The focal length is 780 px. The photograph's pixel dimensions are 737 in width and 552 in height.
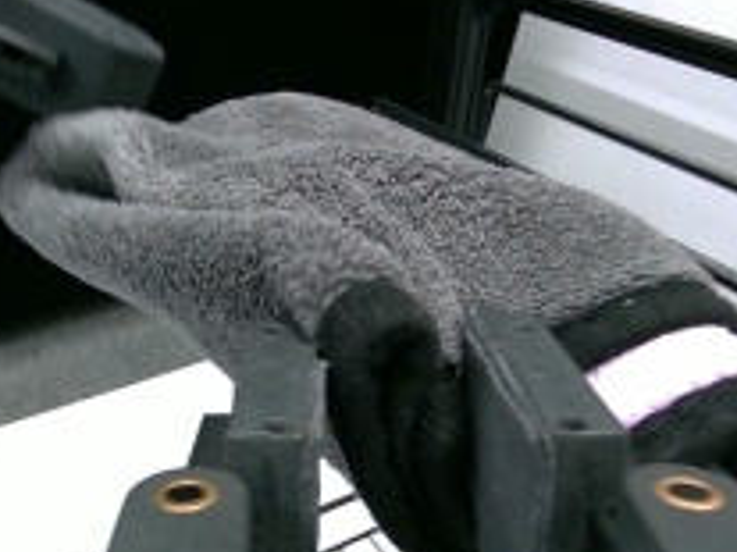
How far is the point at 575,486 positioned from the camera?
0.073 m

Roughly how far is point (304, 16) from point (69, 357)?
2.643 feet

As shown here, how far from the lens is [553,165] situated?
5.633ft

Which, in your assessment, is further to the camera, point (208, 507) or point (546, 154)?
point (546, 154)

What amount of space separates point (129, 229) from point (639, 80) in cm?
151.7

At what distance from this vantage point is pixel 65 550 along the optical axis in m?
0.407

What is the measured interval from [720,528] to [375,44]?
5.230ft

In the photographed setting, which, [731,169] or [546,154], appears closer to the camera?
[731,169]

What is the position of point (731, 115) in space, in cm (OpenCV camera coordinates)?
(62.8, -27.6, 139.4)

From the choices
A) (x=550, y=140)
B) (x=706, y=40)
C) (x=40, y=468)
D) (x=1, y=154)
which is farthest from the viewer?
(x=550, y=140)

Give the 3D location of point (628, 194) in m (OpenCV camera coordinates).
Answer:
(0.518, -0.162, 1.594)

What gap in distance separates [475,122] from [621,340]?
143.3cm

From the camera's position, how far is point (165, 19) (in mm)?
1311

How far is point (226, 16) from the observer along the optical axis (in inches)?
53.94

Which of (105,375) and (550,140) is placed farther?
(550,140)

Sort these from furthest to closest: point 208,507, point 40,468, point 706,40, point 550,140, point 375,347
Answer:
point 550,140, point 706,40, point 40,468, point 375,347, point 208,507

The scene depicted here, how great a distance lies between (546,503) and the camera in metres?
0.073

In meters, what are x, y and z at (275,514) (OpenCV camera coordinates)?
(-0.009, 0.023, 0.072)

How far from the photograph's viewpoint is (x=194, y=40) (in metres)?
1.362

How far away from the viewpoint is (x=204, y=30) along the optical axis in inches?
53.62

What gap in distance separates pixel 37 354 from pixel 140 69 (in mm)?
1482

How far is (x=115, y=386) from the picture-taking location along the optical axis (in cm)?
145.4

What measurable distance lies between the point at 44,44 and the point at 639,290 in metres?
0.131
